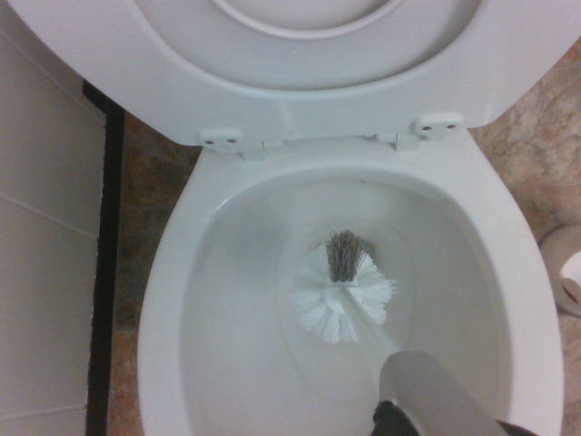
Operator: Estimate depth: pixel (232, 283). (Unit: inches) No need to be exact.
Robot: 23 in
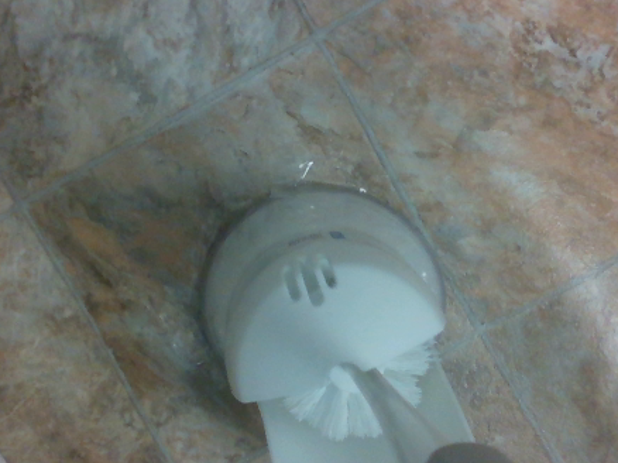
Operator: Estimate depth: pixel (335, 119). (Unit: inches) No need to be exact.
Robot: 20 in
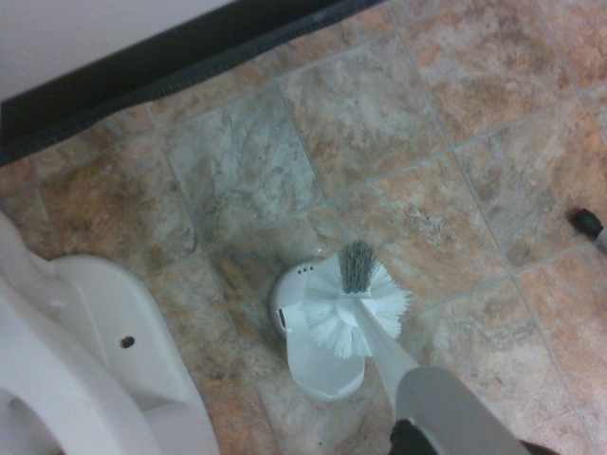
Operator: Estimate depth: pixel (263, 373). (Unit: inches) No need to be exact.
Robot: 32 in
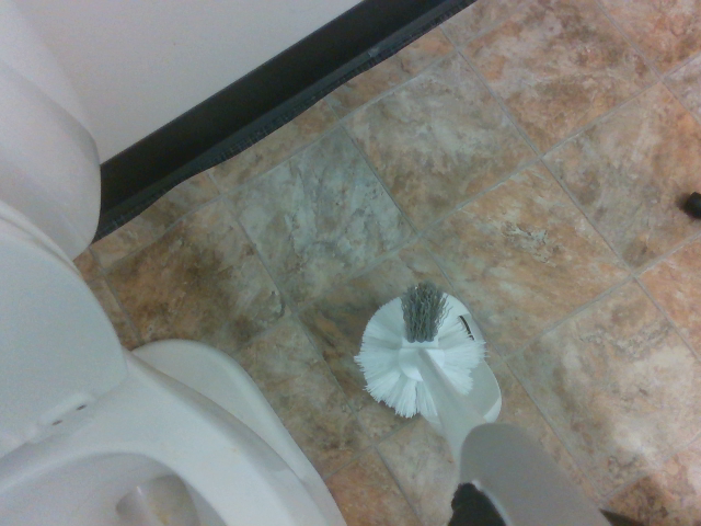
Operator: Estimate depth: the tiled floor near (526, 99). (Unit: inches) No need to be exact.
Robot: 37 in
